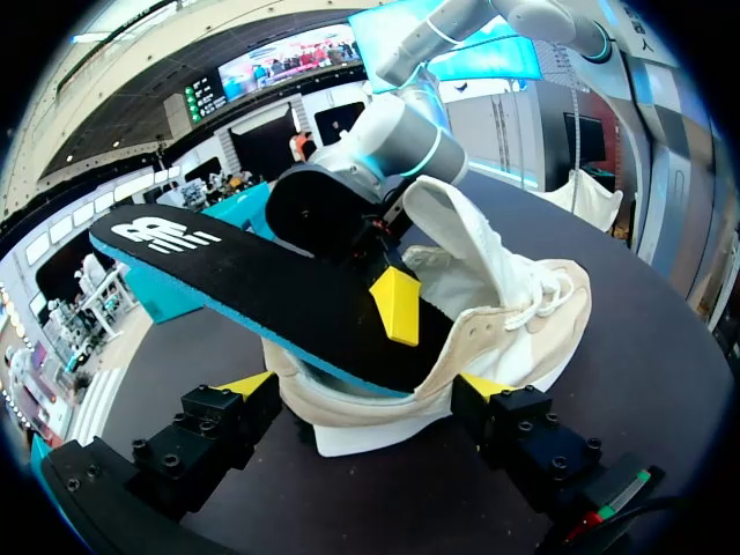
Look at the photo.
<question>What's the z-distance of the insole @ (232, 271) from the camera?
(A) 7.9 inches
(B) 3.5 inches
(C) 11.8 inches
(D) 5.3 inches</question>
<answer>(B)</answer>
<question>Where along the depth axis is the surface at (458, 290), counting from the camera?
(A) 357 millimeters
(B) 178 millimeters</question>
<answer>(B)</answer>
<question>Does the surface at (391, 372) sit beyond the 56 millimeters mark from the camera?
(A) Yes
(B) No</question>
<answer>(A)</answer>
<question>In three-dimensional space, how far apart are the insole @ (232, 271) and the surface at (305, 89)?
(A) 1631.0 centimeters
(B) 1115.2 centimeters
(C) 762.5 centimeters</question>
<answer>(C)</answer>
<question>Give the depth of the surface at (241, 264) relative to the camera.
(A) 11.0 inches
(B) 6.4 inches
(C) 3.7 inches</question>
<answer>(C)</answer>
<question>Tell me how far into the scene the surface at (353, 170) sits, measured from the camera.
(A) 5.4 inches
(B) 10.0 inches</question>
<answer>(B)</answer>
